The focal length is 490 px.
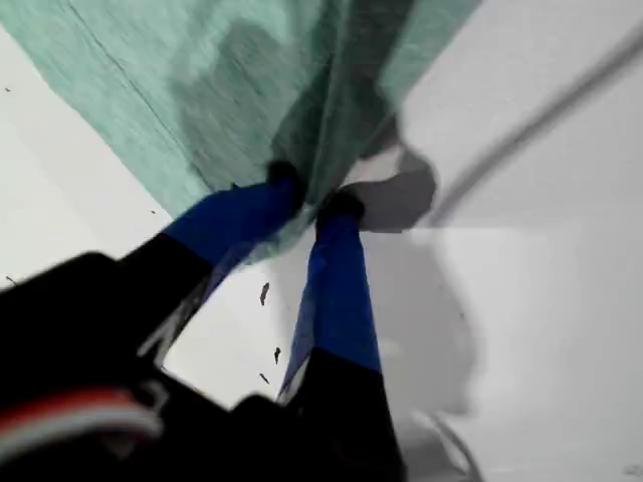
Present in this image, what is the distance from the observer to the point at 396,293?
0.540 ft

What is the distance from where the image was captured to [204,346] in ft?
0.71

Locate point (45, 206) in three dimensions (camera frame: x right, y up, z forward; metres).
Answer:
(-0.108, 0.014, 0.196)

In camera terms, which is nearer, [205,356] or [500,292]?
[500,292]

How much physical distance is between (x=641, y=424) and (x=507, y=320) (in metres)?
0.06

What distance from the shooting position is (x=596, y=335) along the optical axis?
14.9 centimetres

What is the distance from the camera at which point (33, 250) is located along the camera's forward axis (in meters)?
0.22

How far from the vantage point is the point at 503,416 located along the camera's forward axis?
185 millimetres

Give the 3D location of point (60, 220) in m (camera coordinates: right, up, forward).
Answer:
(-0.103, 0.008, 0.199)

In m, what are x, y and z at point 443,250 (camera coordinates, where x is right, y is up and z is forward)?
(0.038, -0.003, 0.150)

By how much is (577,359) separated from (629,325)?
0.02m

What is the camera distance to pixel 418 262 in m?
0.15

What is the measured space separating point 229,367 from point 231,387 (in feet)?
0.05

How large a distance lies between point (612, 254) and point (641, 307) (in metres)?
0.02

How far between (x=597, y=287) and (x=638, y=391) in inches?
1.68

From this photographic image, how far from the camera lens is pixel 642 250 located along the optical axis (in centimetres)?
13.0

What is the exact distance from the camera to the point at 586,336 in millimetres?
151

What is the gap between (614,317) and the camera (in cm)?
14.4
